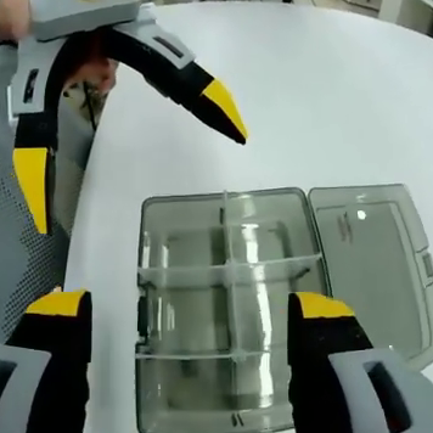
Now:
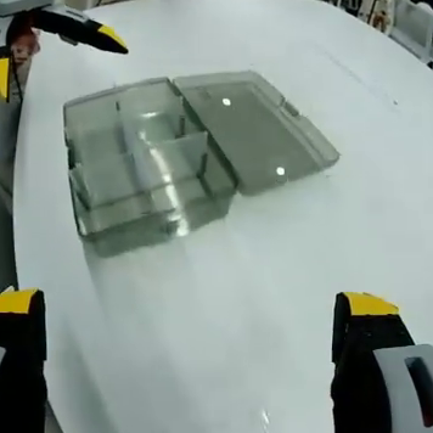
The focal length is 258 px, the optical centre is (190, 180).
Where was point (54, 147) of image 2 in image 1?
[124, 233]
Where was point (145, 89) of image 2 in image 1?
[265, 199]
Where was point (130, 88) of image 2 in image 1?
[245, 195]
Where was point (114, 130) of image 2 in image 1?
[210, 237]
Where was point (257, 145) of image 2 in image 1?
[377, 326]
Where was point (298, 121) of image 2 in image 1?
[429, 285]
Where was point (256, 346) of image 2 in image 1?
out of view
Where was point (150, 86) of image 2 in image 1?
[272, 197]
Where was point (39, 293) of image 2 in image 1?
on the gripper
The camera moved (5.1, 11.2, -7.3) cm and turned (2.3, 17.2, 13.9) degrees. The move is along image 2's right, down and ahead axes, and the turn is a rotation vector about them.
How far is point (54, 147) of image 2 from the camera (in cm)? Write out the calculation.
In image 1: (124, 233)
Lens distortion: too large to triangulate
Estimated depth: about 26.2 cm
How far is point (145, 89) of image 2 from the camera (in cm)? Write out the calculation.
In image 1: (265, 199)
Lens distortion: too large to triangulate
Estimated depth: about 26.2 cm
